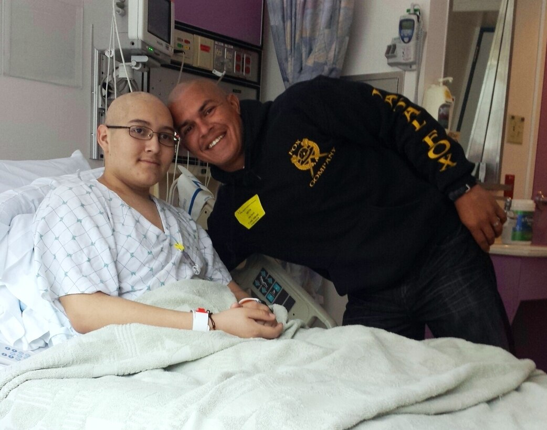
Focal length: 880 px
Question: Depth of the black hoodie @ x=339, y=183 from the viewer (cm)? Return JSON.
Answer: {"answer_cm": 207.4}

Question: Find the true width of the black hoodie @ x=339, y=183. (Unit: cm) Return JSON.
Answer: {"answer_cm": 59.6}

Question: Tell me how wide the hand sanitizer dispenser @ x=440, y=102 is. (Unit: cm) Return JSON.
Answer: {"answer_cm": 10.6}

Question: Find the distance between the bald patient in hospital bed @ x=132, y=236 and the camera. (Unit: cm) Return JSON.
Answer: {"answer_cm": 195.5}

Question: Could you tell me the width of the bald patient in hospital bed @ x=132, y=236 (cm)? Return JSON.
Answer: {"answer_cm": 46.8}

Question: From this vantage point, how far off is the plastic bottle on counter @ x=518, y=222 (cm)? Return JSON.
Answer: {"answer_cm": 288.0}

